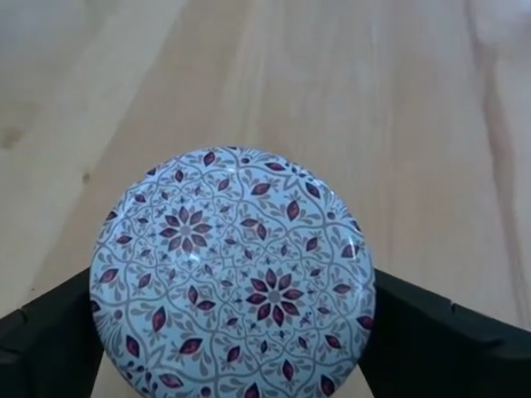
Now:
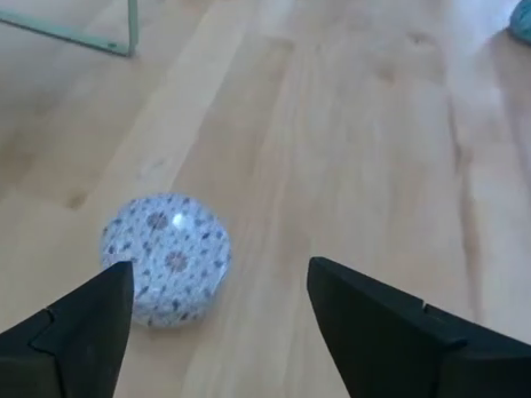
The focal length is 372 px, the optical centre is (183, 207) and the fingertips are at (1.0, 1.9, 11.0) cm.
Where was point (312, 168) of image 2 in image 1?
[292, 78]
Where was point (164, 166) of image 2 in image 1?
[114, 96]
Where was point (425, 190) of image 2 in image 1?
[438, 91]
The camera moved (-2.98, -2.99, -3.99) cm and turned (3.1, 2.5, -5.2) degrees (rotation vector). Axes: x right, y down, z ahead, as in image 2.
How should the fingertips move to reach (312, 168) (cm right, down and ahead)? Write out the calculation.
Match in image 1: (292, 78)
Lens distortion: small
Corrected for the turn = (292, 78) rotated by (-3.1, -2.5, 5.2) degrees = (283, 111)
Shift in y = 111 - 168 = -57 px
Pixels from centre = 111 - 207 = -96 px
Depth = (focal length * move down - pixels from centre * move ahead) / shift = (372 * (-2.99) - (-96) * (-3.99)) / (-57) = (-1112.28 - 383.04) / (-57) = -1495.32 / (-57) = 26.2 cm
Right of the camera = (x - centre x) * depth / focal length = (312 - 183) * 26.2 / 372 = 9.1 cm
Down from the camera = (y - centre y) * depth / focal length = (168 - 207) * 26.2 / 372 = -2.7 cm
From the fingertips = (right, down, depth) - fingertips = (9.1, -2.7, 26.2) - (1.0, 1.9, 11.0) = (8.1, -4.6, 15.2) cm
Would closing now pinch that exact spot? no
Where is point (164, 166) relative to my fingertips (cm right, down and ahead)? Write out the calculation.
Match in image 1: (114, 96)
Lens distortion: small
Corrected for the turn = (114, 96) rotated by (-3.1, -2.5, 5.2) degrees = (108, 110)
Shift in x = 108 - 164 = -56 px
Pixels from centre = 108 - 183 = -75 px
Depth = (focal length * move right - pixels from centre * move ahead) / shift = (372 * (-2.98) - (-75) * (-3.99)) / (-56) = (-1108.56 - 299.25) / (-56) = -1407.81 / (-56) = 25.1 cm
Right of the camera = (x - centre x) * depth / focal length = (164 - 183) * 25.1 / 372 = -1.3 cm
Down from the camera = (y - centre y) * depth / focal length = (166 - 207) * 25.1 / 372 = -2.8 cm
From the fingertips = (right, down, depth) - fingertips = (-1.3, -2.8, 25.1) - (1.0, 1.9, 11.0) = (-2.3, -4.7, 14.1) cm
Would closing now pinch that exact spot? no
